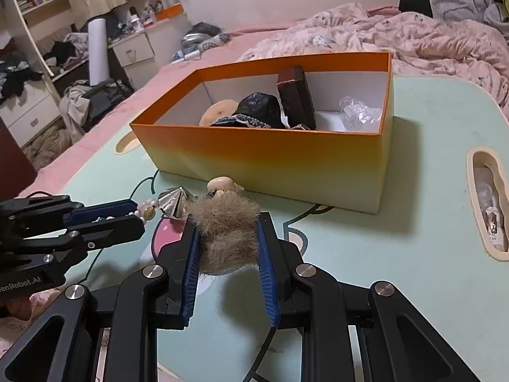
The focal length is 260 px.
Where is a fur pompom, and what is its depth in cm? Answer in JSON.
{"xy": [224, 218], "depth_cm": 11.0}
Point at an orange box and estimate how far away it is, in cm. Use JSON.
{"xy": [337, 169], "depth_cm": 14.9}
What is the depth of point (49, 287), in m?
0.107
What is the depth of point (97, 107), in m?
1.683
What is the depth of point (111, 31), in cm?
183.7
